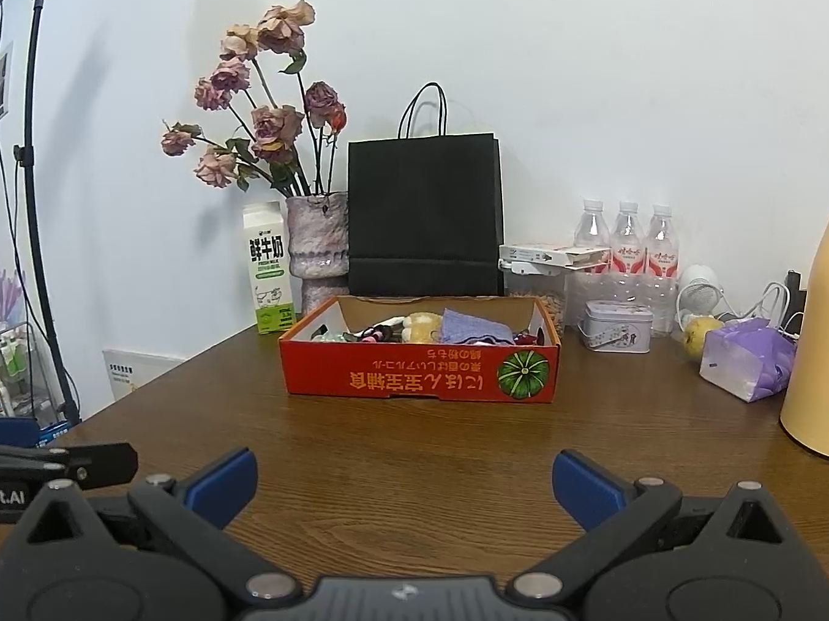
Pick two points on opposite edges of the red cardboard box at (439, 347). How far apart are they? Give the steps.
Physical size ~ 32.2 cm
Edges: (280, 345), (559, 350)
Size in pixels = sqrt((559 - 280)**2 + (350 - 345)**2) = 279 px
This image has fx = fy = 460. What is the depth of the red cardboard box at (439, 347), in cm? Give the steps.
Distance from the camera = focal length * physical size / size in pixels = 460 * 32.2 / 279 = 53.1 cm
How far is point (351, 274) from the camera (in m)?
0.773
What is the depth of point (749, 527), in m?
0.067
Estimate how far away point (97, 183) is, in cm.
105.8
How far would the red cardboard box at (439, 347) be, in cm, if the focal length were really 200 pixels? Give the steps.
Distance from the camera = focal length * physical size / size in pixels = 200 * 32.2 / 279 = 23.1 cm
